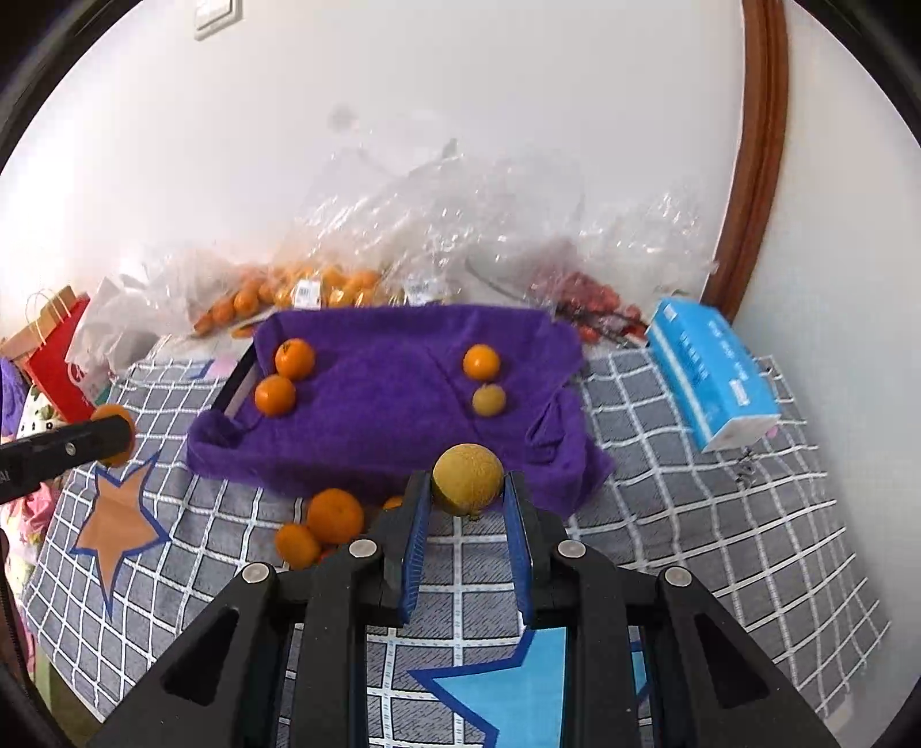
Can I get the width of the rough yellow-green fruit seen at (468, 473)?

2.2 cm

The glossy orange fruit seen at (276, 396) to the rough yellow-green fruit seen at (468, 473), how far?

25.6 cm

